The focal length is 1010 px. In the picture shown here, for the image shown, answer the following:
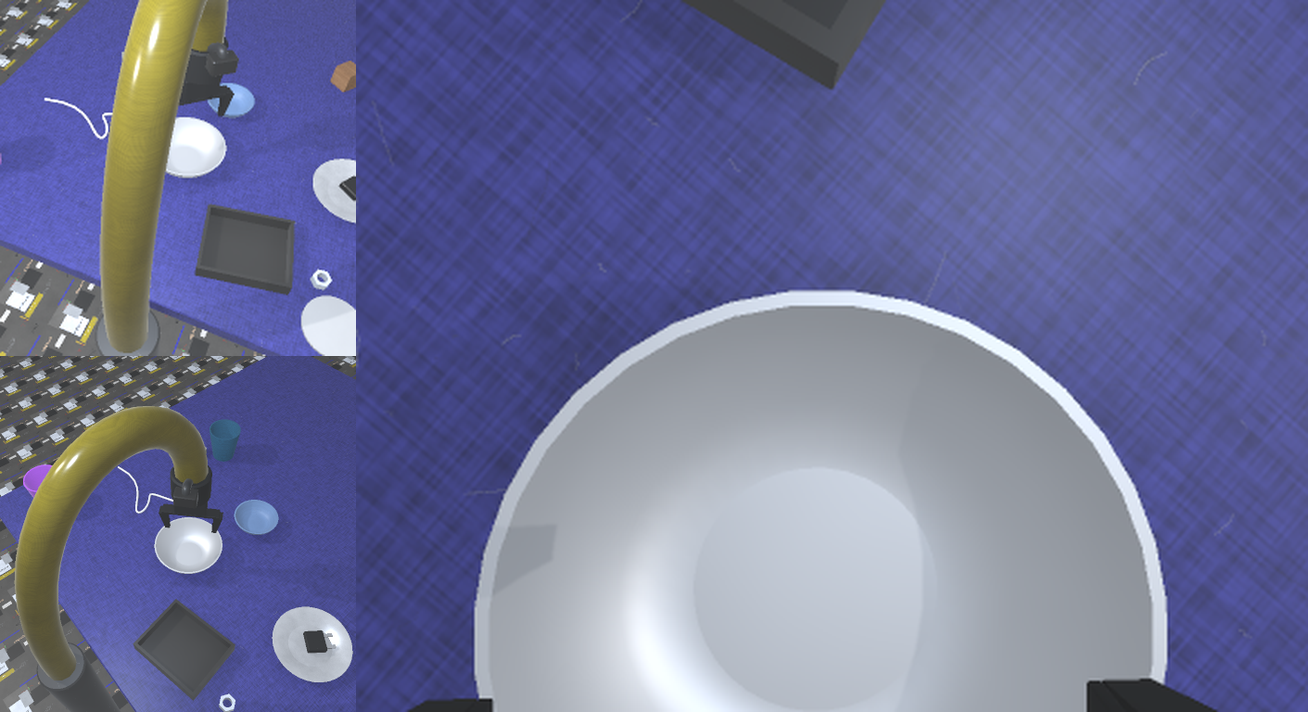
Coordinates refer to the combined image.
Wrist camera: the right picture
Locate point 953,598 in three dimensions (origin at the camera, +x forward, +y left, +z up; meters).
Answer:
(0.253, -0.030, -0.060)

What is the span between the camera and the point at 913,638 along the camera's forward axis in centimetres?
25.3

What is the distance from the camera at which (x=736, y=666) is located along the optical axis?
0.251m

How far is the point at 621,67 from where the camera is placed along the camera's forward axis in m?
0.248

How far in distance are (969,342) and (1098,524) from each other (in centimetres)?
5.1

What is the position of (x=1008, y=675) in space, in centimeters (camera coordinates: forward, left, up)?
(24.6, -4.2, -7.6)

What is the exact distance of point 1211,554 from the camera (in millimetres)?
261

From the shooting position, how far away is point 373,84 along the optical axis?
245 millimetres

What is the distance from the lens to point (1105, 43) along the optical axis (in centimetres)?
25.5

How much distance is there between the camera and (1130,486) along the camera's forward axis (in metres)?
0.216

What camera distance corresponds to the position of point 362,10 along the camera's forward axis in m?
0.244
